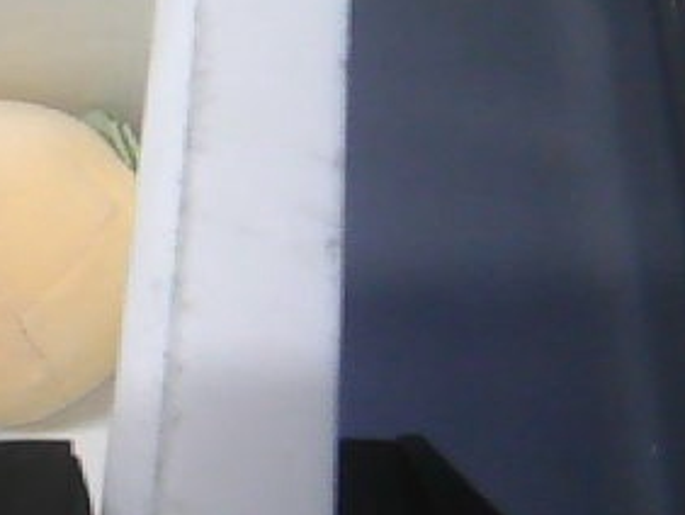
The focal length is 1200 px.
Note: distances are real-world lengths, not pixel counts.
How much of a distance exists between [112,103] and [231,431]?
22.5 centimetres

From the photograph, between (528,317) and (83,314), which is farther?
(528,317)

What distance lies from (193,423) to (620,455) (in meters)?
1.123

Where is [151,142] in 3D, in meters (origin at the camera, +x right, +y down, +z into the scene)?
(-0.018, -0.011, 0.113)

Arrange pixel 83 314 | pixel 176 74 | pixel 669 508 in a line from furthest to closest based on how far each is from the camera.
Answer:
pixel 669 508
pixel 83 314
pixel 176 74

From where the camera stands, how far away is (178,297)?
0.345 ft

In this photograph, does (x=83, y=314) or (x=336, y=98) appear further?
(x=83, y=314)

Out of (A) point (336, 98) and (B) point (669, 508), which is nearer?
(A) point (336, 98)

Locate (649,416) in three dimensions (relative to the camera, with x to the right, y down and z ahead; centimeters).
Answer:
(28.1, 14.7, 118.0)

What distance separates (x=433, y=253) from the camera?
123.1cm

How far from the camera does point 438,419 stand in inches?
46.59

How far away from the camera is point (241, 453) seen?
0.095 meters

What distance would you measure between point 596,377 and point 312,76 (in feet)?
3.656

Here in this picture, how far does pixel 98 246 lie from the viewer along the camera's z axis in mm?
279

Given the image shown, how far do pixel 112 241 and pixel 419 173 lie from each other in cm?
99.4

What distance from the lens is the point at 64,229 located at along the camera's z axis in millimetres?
276

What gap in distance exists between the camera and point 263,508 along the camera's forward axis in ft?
0.301

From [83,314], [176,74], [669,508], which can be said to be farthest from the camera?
[669,508]

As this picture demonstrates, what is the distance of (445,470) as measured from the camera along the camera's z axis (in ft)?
0.348

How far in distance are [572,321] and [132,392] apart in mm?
1140

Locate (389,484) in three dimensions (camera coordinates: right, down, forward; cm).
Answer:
(0.4, 1.9, 10.2)

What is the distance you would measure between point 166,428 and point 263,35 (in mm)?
41

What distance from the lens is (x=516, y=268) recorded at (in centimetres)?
122.8
